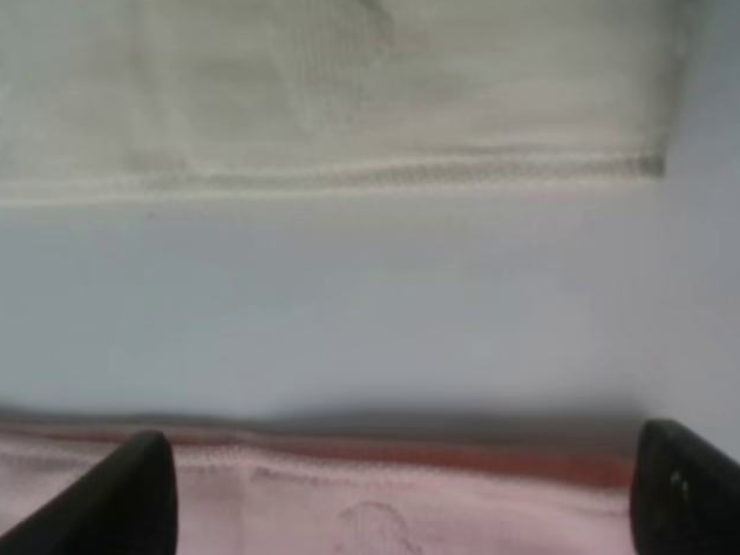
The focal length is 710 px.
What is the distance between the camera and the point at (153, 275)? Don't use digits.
Twenty centimetres.

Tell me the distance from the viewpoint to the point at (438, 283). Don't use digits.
Eighteen centimetres.

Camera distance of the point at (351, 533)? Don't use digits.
Twenty centimetres.

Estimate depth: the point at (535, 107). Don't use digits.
Sixteen centimetres.

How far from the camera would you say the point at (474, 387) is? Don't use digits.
Nineteen centimetres.

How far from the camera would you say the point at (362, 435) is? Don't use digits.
Twenty centimetres.

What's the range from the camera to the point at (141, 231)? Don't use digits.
Nineteen centimetres.

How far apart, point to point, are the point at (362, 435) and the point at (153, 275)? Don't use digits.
Seven centimetres.

